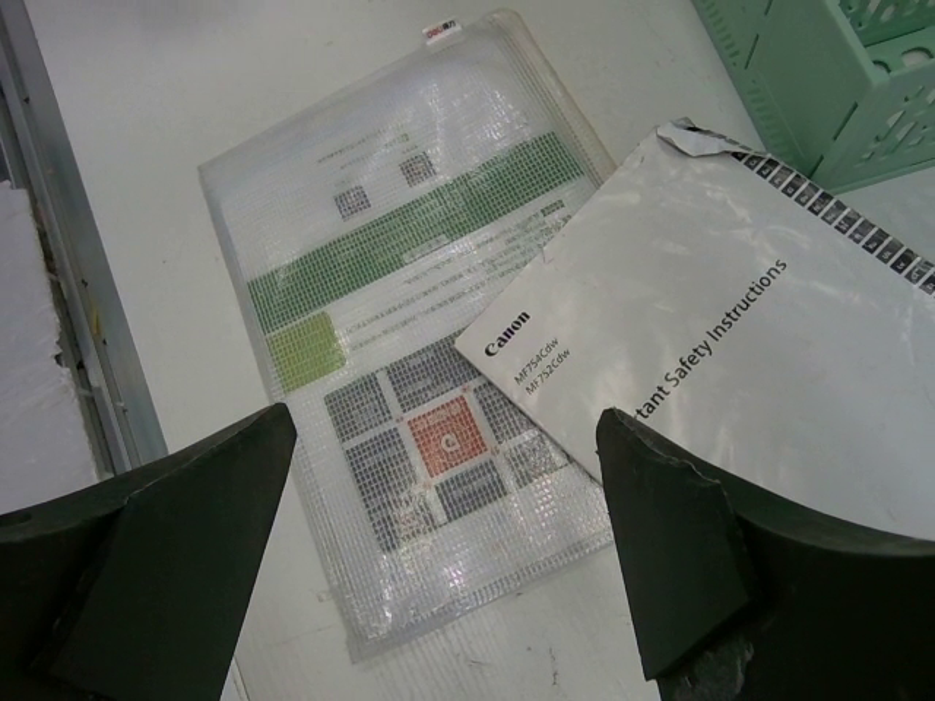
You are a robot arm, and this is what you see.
The TCP must translate sideways to align with the white Canon booklet seen at (729, 351), by 13.3 centimetres to the right.
The gap between the jaw tips and the metal rail seen at (66, 292) is about 35.7 centimetres.
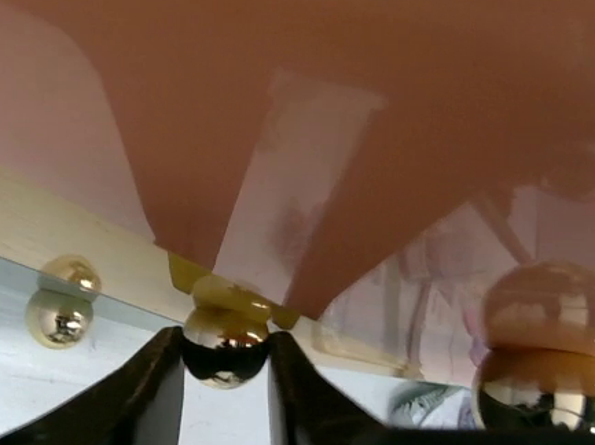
The gap between the jaw tips and the small gold knob seen at (224, 356) is about 1.1 centimetres.
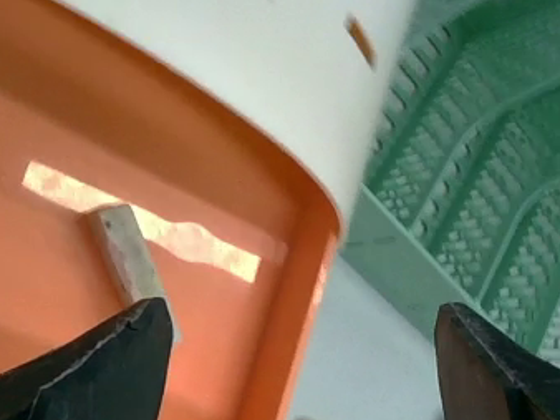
The gap between the jaw tips and the small pale stick is about 10.0 centimetres.
